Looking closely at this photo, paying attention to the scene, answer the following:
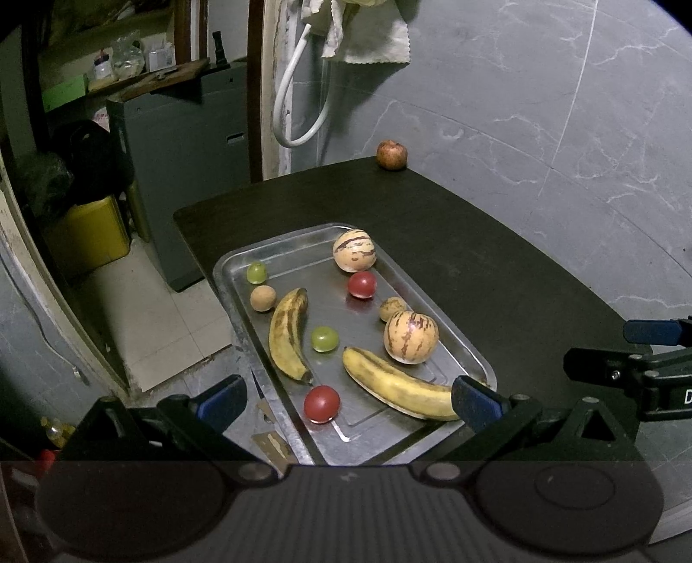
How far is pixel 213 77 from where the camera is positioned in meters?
0.83

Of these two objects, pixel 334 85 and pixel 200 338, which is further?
pixel 200 338

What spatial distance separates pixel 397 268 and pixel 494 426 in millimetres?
326

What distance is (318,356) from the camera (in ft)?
1.02

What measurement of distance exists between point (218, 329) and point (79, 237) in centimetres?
93.8

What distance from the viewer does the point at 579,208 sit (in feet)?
1.36

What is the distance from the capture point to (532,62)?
13.62 inches

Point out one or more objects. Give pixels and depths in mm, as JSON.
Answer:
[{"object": "cloth", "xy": [371, 38], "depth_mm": 489}, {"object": "steel tray", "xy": [402, 437], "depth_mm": 261}, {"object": "red apple", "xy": [391, 154], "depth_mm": 602}, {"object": "grey cabinet", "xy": [181, 174], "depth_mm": 986}, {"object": "yellow container", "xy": [93, 233], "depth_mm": 1210}, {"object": "white hose", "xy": [280, 102], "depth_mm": 573}]

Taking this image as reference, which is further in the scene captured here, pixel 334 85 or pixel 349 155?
pixel 349 155

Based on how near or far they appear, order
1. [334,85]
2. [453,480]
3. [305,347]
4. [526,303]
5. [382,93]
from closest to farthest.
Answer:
[453,480], [305,347], [526,303], [382,93], [334,85]

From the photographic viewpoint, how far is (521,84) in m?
0.38

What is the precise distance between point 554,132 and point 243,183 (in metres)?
1.15

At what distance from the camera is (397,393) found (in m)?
0.26

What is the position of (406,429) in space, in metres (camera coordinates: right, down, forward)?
(0.050, 0.115, 0.266)

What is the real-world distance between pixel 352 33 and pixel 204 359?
1.14 m

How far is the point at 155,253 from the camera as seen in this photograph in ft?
3.77

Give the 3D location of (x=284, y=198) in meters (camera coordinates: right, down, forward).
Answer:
(-0.111, -0.169, 0.511)

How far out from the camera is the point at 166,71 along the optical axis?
81.0 cm
